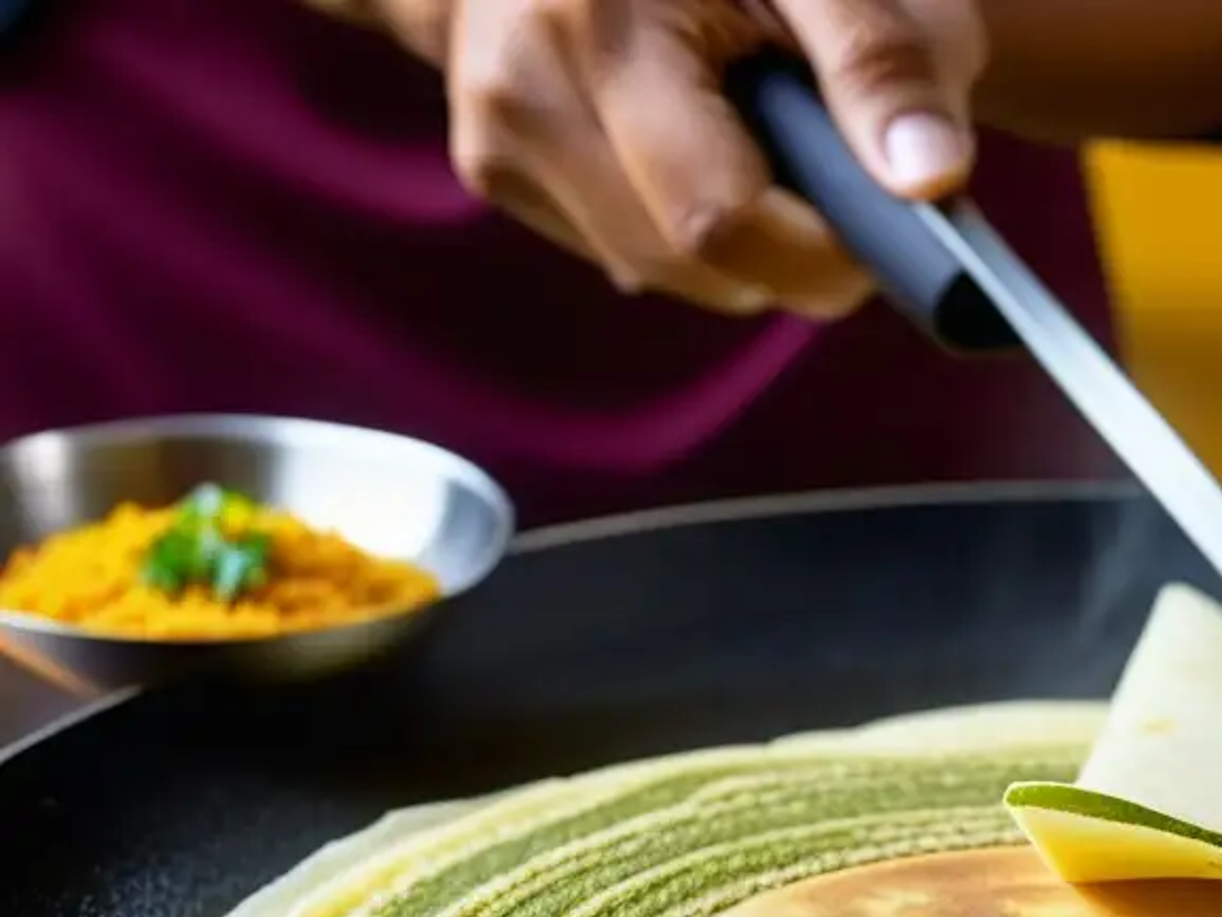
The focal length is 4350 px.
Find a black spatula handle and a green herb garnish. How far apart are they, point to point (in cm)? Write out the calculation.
Black spatula handle: pixel (865, 206), depth ≈ 93.5 cm
Green herb garnish: pixel (208, 547), depth ≈ 97.9 cm
Gap in the image plane ≈ 16.5 cm
Depth gap = 97.9 - 93.5 = 4.4 cm
Total distance = √(gap in the image plane² + depth gap²) = √(16.5² + 4.4²) = 17.1 cm
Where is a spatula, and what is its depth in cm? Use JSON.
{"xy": [1021, 312], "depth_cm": 91.2}
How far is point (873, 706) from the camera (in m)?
0.992
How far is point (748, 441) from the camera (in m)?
1.207
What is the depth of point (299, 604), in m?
0.980
